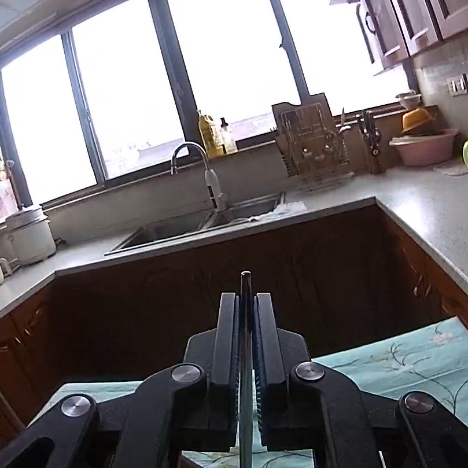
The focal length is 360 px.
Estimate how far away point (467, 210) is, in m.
0.812
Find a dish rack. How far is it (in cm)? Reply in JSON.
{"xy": [312, 146], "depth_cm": 157.0}
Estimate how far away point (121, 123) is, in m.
2.050
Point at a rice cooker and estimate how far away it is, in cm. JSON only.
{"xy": [29, 227], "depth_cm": 175.0}
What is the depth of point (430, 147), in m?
1.383
